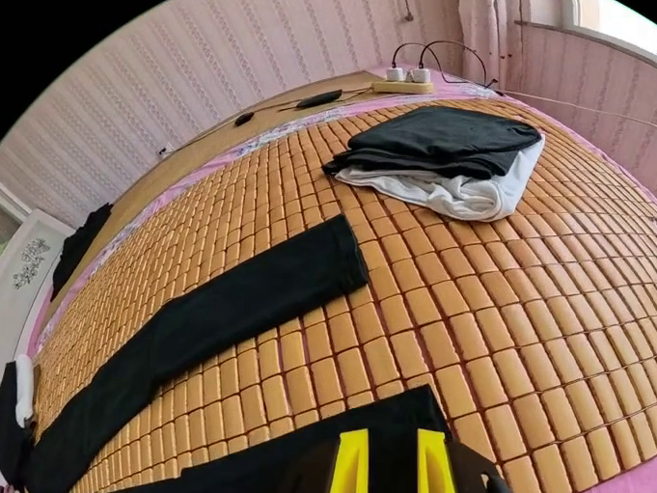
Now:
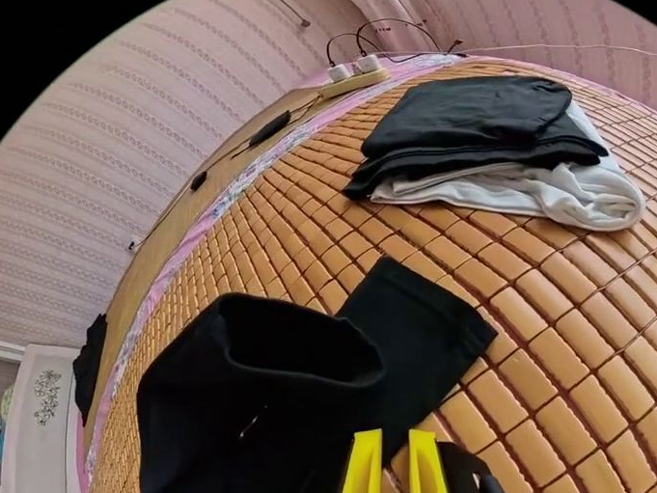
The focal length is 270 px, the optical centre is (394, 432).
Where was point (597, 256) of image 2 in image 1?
[449, 234]
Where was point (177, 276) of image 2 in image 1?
[188, 190]
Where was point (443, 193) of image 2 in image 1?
[376, 182]
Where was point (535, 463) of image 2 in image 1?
[339, 337]
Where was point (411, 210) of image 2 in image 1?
[353, 189]
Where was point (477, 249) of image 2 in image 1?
[372, 218]
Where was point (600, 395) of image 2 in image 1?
[400, 306]
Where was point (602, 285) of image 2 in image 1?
[440, 249]
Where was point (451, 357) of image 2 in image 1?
[319, 271]
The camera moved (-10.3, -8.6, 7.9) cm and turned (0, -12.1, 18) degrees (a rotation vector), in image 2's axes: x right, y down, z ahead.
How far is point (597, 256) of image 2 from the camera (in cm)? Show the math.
Match in image 1: (449, 234)
Lens distortion: too large to triangulate
Estimated depth: about 12.9 cm
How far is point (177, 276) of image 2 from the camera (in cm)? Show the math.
Match in image 1: (188, 190)
Lens distortion: too large to triangulate
Estimated depth: about 39.4 cm
